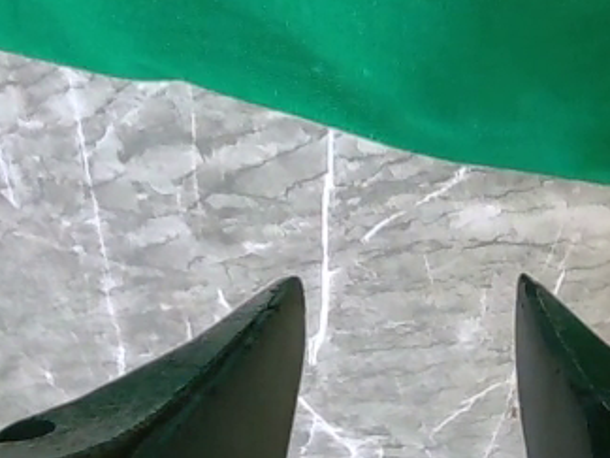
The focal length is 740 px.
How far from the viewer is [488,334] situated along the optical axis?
253 mm

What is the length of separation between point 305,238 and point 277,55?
0.276 feet

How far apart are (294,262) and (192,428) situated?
16.6 centimetres

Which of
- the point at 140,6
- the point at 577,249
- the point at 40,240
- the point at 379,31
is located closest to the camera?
the point at 379,31

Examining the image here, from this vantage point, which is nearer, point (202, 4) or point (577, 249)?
point (202, 4)

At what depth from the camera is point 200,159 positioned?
0.229 m

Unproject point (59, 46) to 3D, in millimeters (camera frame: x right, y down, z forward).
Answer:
(-60, -45, 194)

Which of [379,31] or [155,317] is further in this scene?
[155,317]

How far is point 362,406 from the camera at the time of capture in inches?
12.04

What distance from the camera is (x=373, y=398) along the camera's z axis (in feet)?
0.985

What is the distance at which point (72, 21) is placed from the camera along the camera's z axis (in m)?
0.185

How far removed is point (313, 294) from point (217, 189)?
0.174 feet

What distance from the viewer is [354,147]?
0.690 ft

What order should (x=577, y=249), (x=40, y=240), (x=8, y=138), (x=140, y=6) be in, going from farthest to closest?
(x=40, y=240) > (x=8, y=138) > (x=577, y=249) > (x=140, y=6)

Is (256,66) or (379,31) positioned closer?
(379,31)

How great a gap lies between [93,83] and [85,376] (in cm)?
16.4

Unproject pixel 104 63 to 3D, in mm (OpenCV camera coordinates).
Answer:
(-48, -41, 191)

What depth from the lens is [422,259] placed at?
0.770 ft

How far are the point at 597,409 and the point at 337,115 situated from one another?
10.9 cm

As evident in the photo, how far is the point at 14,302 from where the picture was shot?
312 millimetres

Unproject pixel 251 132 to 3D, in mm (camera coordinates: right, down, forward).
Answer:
(-15, -27, 216)

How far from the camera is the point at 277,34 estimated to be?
0.547ft

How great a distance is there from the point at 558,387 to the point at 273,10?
0.347ft
